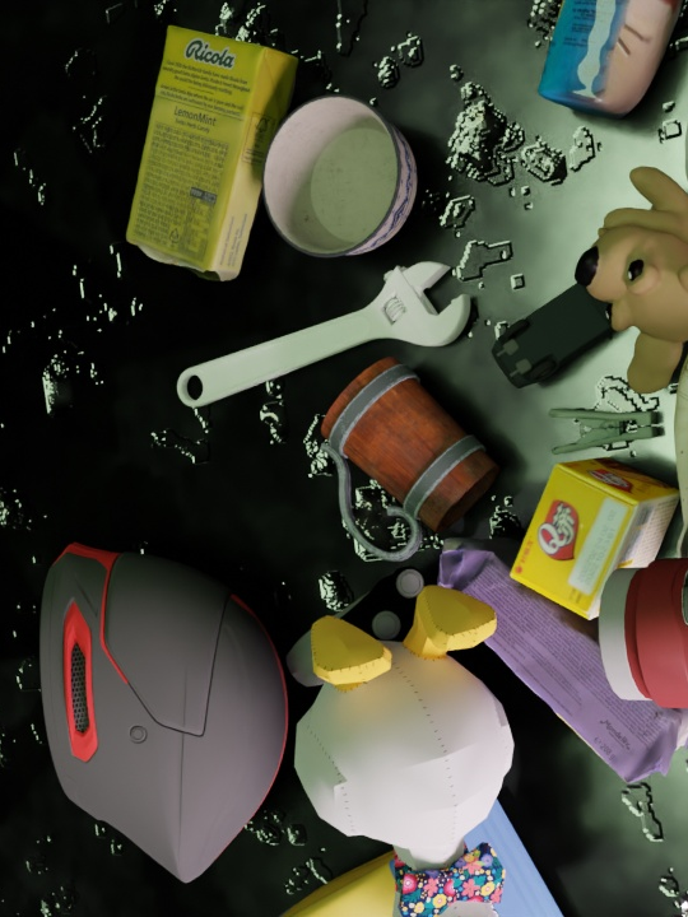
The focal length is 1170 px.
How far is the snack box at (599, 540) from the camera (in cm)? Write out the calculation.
Edges: (626, 465), (565, 608)
Physical size across the view ≈ 10.3 cm
Apparent size = √((626 - 565)² + (608 - 465)²) = 155 px
Depth = focal length × physical size / apparent size = 1170 × 10.3 / 155 = 77.7 cm
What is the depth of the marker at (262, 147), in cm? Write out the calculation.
Edges: (297, 64), (252, 226)
Physical size across the view ≈ 13.2 cm
Apparent size = √((297 - 252)² + (226 - 64)²) = 168 px
Depth = focal length × physical size / apparent size = 1170 × 13.2 / 168 = 91.9 cm
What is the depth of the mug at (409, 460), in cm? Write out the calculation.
Edges: (332, 403), (450, 526)
Physical size across the view ≈ 12.4 cm
Apparent size = √((450 - 332)² + (526 - 403)²) = 170 px
Depth = focal length × physical size / apparent size = 1170 × 12.4 / 170 = 85.3 cm
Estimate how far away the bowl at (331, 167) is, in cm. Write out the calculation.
Edges: (339, 95), (339, 257)
Physical size across the view ≈ 11.9 cm
Apparent size = 257 - 95 = 162 px
Depth = focal length × physical size / apparent size = 1170 × 11.9 / 162 = 85.9 cm
